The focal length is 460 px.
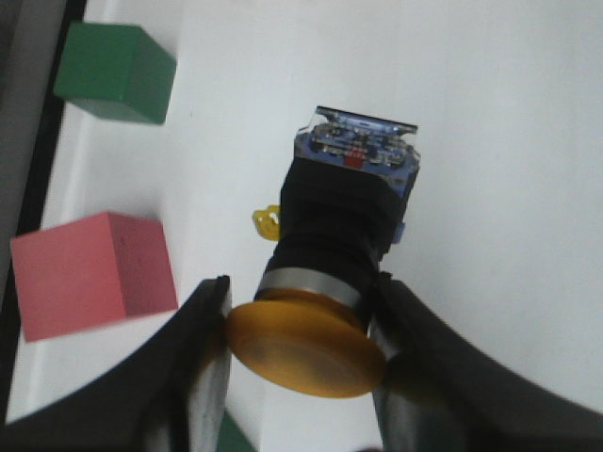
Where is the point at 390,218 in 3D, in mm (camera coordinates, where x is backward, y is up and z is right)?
(-124, -4, 24)

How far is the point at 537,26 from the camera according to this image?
0.900 feet

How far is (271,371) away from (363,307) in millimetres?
27

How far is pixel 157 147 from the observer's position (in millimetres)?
314

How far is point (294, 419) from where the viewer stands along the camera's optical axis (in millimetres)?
271

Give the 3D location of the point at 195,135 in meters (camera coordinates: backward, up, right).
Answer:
(-0.310, 0.047, -0.072)

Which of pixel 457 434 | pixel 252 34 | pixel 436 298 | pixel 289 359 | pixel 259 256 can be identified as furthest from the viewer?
pixel 252 34

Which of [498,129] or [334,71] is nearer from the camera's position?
[498,129]

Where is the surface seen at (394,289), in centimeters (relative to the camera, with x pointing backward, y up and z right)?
(-11.2, -2.0, 2.2)

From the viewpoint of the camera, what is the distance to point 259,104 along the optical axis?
0.996 ft

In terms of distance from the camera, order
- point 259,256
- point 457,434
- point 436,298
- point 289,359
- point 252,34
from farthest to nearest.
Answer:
point 252,34
point 259,256
point 436,298
point 289,359
point 457,434

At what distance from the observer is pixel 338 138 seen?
5.34 inches

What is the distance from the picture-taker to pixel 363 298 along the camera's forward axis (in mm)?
110

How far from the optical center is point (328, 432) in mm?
266

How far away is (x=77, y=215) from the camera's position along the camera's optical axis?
0.32 metres

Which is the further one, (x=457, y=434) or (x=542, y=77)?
(x=542, y=77)

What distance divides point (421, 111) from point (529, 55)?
68mm

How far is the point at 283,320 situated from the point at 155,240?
0.21 m

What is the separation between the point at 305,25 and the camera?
30.6 centimetres

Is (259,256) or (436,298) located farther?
(259,256)

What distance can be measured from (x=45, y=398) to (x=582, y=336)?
32.7 cm

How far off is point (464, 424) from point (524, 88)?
0.828 ft

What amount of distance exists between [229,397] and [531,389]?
0.24 metres
